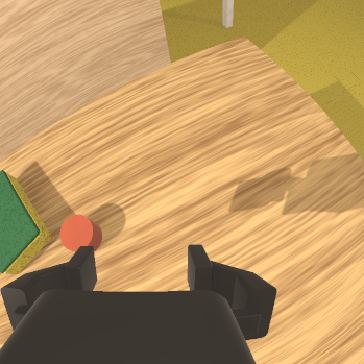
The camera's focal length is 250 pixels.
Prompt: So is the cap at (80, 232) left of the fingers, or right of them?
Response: I'd say left.

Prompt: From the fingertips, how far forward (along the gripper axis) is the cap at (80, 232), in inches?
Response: Looks like 3.3 inches.

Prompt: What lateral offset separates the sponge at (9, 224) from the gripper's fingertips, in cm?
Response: Something like 14.8 centimeters to the left.

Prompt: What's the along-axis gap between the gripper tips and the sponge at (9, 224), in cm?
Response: That'd be 9.6 centimeters.

